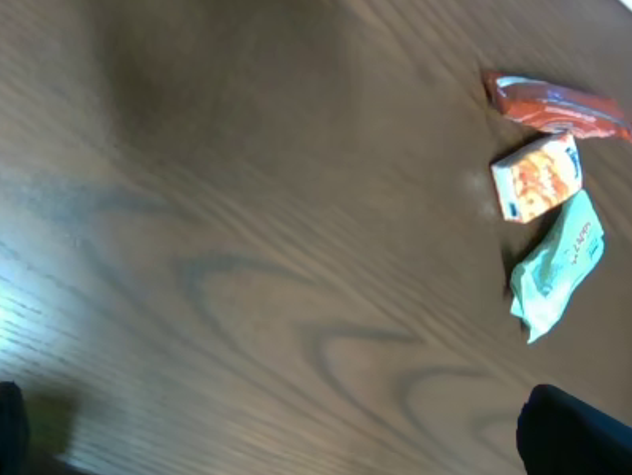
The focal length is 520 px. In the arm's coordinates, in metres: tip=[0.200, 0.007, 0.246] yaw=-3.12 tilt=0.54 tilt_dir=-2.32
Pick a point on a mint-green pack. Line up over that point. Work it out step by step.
Mint-green pack: at (551, 270)
Where the gripper would land: (115, 252)
Offset right in the image ≈ 0.366 m
Offset up in the image ≈ -0.028 m
Image right, in the arm's axes = (cos(yaw), sin(yaw)) = (cos(-3.12), sin(-3.12)) = (-1.000, -0.022)
Image up, in the arm's axes = (-sin(yaw), cos(yaw)) = (0.022, -1.000)
Move = offset right × image right + offset up × image up = 0.366 × (-1.000, -0.022) + (-0.028) × (0.022, -1.000) = (-0.367, 0.020) m
New position = tip + move = (0.200, 0.007) + (-0.367, 0.020) = (-0.167, 0.027) m
Length of the move = √((-0.367)² + 0.020²) = 0.368 m
Lined up before the move (within 0.02 m)? 0.368 ≥ 0.02, so no
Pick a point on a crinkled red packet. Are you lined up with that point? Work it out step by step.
Crinkled red packet: at (545, 107)
Where the gripper would land: (115, 252)
Offset right in the image ≈ 0.329 m
Offset up in the image ≈ 0.109 m
Image right, in the arm's axes = (cos(yaw), sin(yaw)) = (cos(-3.12), sin(-3.12)) = (-1.000, -0.022)
Image up, in the arm's axes = (-sin(yaw), cos(yaw)) = (0.022, -1.000)
Move = offset right × image right + offset up × image up = 0.329 × (-1.000, -0.022) + 0.109 × (0.022, -1.000) = (-0.327, -0.116) m
New position = tip + move = (0.200, 0.007) + (-0.327, -0.116) = (-0.127, -0.109) m
Length of the move = √((-0.327)² + (-0.116)²) = 0.347 m
Lined up (within 0.02 m)? 0.347 ≥ 0.02, so no
